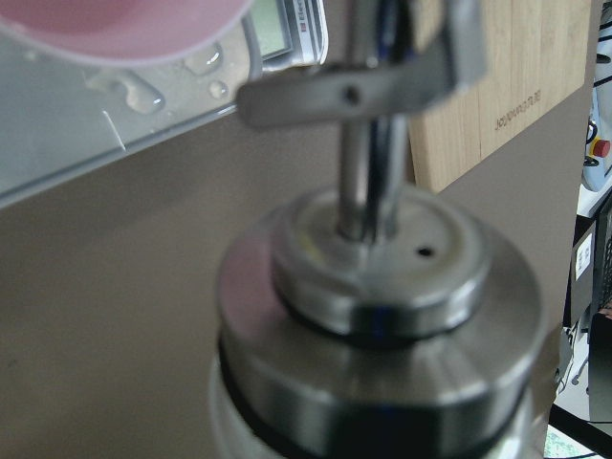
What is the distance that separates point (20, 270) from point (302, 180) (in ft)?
0.529

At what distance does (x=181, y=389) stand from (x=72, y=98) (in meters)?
0.193

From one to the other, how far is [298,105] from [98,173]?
14.4 cm

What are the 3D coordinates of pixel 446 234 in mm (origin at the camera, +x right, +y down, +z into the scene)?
(43, 2, 136)

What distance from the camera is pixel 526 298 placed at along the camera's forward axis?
0.595 feet

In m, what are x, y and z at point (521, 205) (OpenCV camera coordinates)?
(0.235, -0.025, 0.484)

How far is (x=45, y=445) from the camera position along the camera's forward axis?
0.777 feet

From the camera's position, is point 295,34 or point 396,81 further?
point 295,34

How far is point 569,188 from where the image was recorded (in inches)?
21.46

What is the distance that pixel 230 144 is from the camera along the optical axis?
24.6 centimetres

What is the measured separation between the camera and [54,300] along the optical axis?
216 mm

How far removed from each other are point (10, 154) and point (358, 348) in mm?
135

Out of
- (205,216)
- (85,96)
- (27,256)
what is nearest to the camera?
(85,96)

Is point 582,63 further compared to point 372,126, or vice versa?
point 582,63

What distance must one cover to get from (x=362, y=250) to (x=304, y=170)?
164 mm

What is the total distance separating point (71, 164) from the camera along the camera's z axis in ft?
0.547

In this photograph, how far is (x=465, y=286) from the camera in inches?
4.77

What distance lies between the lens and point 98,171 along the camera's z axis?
8.22 inches

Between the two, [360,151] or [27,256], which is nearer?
[360,151]

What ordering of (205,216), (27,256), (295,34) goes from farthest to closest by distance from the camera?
(205,216) > (295,34) > (27,256)

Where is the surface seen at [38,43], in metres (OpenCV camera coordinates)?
(-0.048, -0.033, 0.078)

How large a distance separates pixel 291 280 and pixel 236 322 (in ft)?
0.066

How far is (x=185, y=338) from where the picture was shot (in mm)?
270
